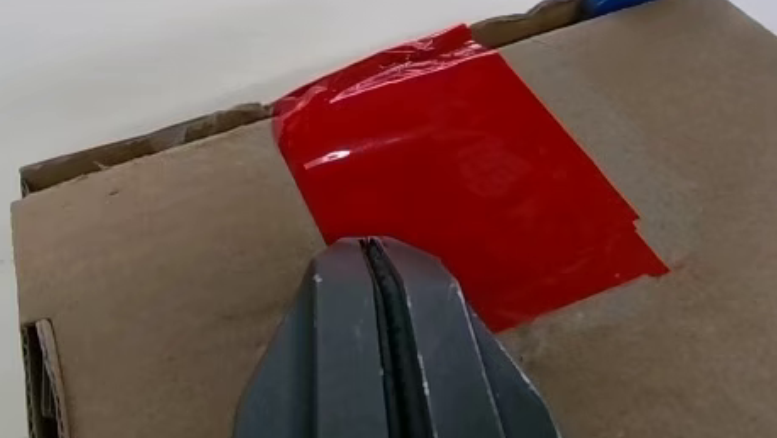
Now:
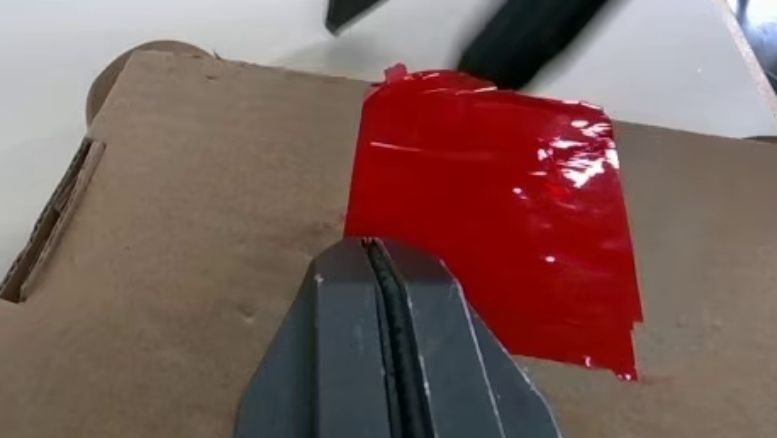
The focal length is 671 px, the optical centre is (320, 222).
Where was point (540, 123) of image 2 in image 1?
moved
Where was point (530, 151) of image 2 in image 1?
moved
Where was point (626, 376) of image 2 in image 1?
moved
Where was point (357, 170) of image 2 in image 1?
moved
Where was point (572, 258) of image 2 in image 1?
moved
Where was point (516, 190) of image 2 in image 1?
moved
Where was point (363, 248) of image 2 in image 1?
on the gripper
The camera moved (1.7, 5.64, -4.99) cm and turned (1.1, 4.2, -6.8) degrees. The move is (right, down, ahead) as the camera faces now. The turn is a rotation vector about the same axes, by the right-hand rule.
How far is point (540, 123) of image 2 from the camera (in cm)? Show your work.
In image 1: it moved, so can't triangulate
Depth by eye ≈ 12.4 cm
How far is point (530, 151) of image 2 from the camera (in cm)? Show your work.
In image 1: it moved, so can't triangulate
Depth by eye ≈ 12.0 cm
